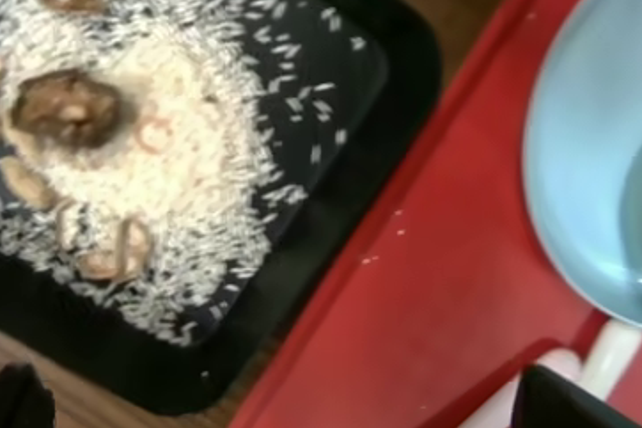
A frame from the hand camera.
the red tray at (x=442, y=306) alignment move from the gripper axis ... Right by 7.7 centimeters / down by 9.7 centimeters
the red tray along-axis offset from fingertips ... 15.2 centimeters
